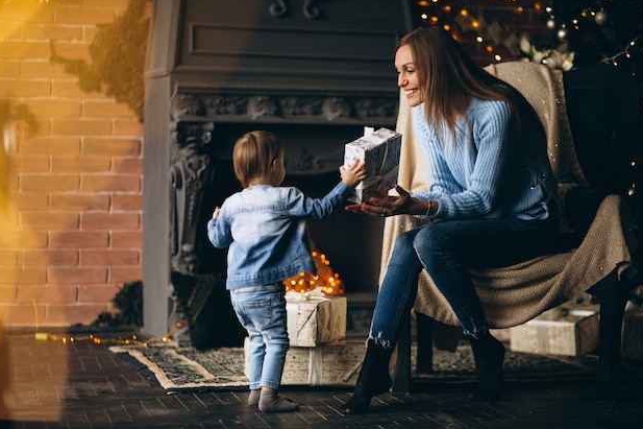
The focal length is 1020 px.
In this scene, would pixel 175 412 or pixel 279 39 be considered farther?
pixel 279 39

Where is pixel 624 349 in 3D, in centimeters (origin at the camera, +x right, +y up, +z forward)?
(121, -54, 407)

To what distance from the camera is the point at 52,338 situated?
4590 millimetres

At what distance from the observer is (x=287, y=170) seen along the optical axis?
14.9 ft

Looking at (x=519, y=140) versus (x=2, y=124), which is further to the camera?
(x=519, y=140)

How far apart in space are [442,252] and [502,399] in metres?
0.53

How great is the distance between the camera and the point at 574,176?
11.9 feet

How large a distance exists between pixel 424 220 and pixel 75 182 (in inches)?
84.7

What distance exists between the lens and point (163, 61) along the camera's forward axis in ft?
14.7

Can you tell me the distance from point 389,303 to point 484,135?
583mm

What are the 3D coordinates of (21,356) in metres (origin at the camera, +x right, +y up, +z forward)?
(-1.20, -0.56, 4.06)

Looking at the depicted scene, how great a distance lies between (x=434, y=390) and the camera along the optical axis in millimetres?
3328

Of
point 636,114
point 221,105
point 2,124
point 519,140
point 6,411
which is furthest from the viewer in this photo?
point 221,105

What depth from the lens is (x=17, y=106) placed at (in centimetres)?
479

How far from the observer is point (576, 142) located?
3718 millimetres

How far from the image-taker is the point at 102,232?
492 centimetres

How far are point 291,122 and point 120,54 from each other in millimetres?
984

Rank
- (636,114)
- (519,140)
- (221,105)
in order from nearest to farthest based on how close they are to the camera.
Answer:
(519,140), (636,114), (221,105)

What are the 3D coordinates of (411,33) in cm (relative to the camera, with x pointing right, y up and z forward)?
(28, 56, 317)

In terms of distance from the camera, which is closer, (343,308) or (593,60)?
(343,308)

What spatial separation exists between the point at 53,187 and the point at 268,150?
2.08 m

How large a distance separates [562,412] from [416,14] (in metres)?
2.54

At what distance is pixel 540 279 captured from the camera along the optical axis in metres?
3.18
